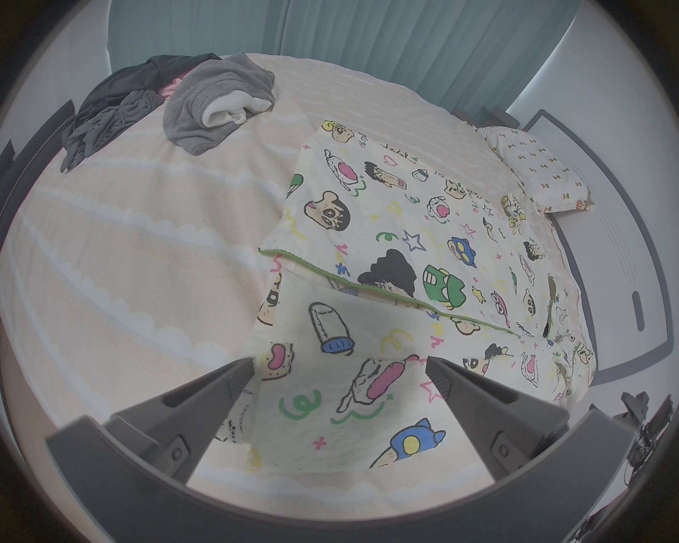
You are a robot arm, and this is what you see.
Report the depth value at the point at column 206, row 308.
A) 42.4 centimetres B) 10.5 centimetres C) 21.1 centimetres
B
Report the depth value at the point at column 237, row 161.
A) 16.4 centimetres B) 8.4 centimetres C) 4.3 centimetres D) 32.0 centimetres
A
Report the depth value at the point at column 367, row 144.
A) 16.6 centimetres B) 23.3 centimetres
B
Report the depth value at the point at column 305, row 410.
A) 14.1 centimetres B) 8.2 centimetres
B
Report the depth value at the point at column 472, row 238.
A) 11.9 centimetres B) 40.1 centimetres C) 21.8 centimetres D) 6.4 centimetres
C
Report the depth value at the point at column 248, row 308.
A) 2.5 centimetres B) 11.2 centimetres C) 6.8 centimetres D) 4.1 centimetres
B
